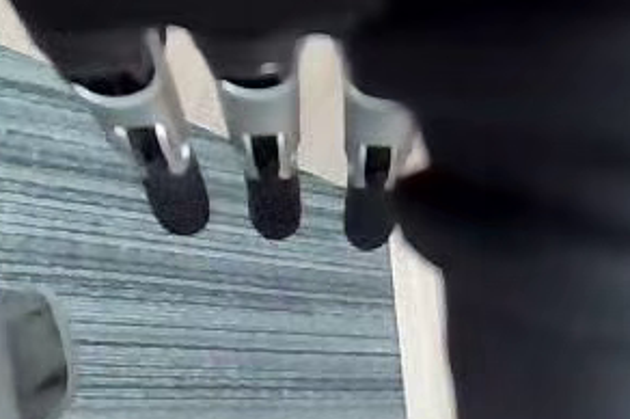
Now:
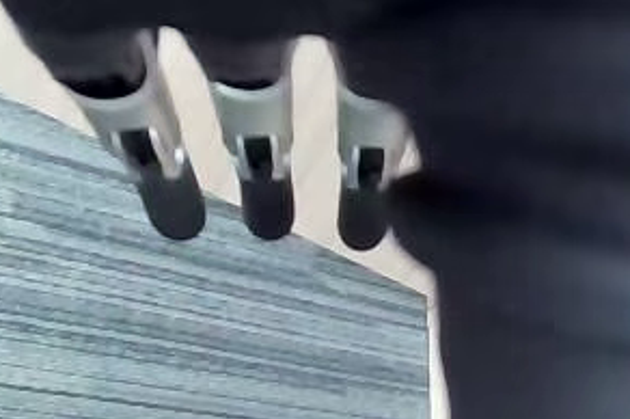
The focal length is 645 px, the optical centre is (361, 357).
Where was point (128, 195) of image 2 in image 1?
[56, 115]
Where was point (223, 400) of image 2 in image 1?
[190, 332]
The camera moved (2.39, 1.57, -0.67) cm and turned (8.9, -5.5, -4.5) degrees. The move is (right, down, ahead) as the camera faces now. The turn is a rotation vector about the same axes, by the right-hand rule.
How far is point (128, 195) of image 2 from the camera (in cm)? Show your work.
In image 1: (56, 115)
Lens distortion: small
Corrected for the turn = (56, 115) rotated by (-8.9, 5.5, 4.5) degrees = (155, 212)
Disparity in x = 155 - 128 = 27 px
Pixels from centre = 155 - 361 = -206 px
Depth = (focal length * move right - pixels from centre * move ahead) / disparity = (645 * 2.39 - (-206) * (-0.67)) / 27 = (1541.55 - 138.02) / 27 = 1403.53 / 27 = 52.0 cm
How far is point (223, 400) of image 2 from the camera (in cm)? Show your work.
In image 1: (190, 332)
Lens distortion: small
Corrected for the turn = (190, 332) rotated by (-8.9, 5.5, 4.5) degrees = (253, 421)
Disparity in x = 253 - 223 = 30 px
Pixels from centre = 253 - 361 = -108 px
Depth = (focal length * move right - pixels from centre * move ahead) / disparity = (645 * 2.39 - (-108) * (-0.67)) / 30 = (1541.55 - 72.36) / 30 = 1469.19 / 30 = 49.0 cm
